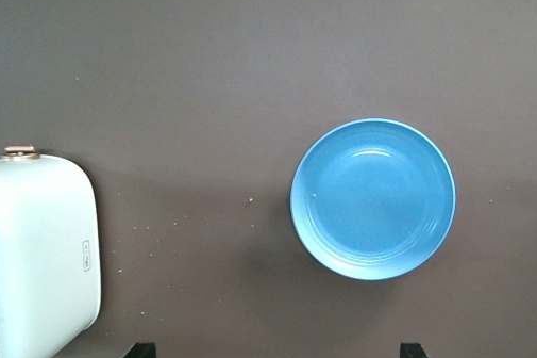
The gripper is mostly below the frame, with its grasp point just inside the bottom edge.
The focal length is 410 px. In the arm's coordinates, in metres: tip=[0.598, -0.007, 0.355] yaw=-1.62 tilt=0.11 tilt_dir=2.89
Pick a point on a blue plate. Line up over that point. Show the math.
Blue plate: pixel (373, 191)
Spot straight below the gripper: (303, 190)
Error right in the image ≈ 0.087 m
Error up in the image ≈ -0.004 m
Image right, in the arm's axes = (cos(yaw), sin(yaw)) = (cos(-1.62), sin(-1.62)) = (-0.049, -0.999)
Image up, in the arm's axes = (-sin(yaw), cos(yaw)) = (0.999, -0.049)
Move = error right × image right + error up × image up = 0.087 × (-0.049, -0.999) + (-0.004) × (0.999, -0.049) = (-0.008, -0.087) m
New position = tip + move = (0.598, -0.007) + (-0.008, -0.087) = (0.590, -0.094) m
Length of the move = √((-0.008)² + (-0.087)²) = 0.087 m
Lined up to begin with (within 0.02 m)? 0.087 ≥ 0.02, so no
